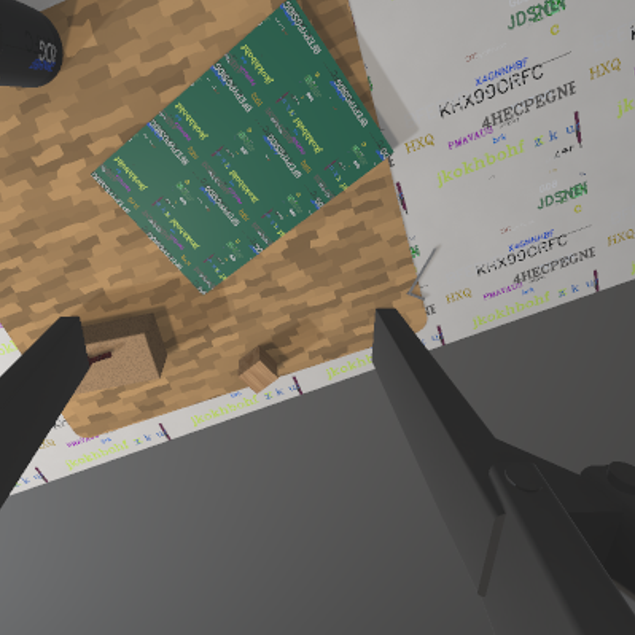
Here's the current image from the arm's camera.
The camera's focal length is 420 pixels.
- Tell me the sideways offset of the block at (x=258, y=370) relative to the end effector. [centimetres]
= right: 1.0
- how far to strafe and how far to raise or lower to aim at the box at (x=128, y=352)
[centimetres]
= left: 12.4; down: 17.5
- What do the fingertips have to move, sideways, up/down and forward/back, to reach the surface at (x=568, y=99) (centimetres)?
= right: 30.5; up: 6.8; forward: 31.9
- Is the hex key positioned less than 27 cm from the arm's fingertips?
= no
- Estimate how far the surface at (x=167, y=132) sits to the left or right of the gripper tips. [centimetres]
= left: 7.4
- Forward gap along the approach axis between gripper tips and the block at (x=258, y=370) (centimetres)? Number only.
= 28.0
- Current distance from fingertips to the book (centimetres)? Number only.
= 29.7
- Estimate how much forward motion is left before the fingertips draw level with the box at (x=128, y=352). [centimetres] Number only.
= 26.3
